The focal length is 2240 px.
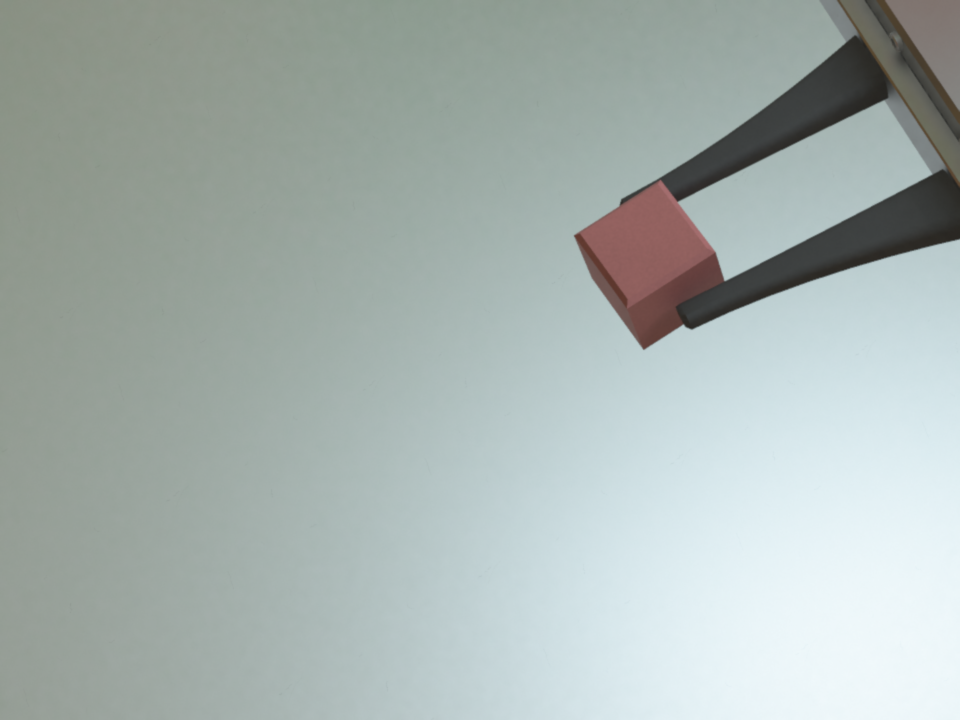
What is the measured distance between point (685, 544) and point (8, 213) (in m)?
0.55

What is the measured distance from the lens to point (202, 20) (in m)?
1.70

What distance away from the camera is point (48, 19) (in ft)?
5.58

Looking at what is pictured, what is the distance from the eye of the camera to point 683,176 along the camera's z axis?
542mm

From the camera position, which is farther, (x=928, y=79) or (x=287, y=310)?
(x=287, y=310)

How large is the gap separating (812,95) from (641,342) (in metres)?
0.07

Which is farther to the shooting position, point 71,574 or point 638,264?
point 71,574

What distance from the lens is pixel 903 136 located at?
66.27 inches

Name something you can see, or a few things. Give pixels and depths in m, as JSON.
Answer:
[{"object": "block", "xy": [649, 262], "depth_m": 0.524}]

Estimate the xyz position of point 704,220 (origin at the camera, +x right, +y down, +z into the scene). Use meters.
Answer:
(0.166, -0.103, 1.658)

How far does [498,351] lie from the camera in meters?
1.62

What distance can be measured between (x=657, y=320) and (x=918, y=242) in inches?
2.50

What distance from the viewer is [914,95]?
53.0 cm

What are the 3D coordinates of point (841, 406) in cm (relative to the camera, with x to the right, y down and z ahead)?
(26.0, 3.3, 161.3)

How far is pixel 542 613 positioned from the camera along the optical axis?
5.117ft

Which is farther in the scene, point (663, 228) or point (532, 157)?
point (532, 157)

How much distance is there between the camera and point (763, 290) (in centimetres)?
52.5

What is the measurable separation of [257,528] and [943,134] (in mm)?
1097
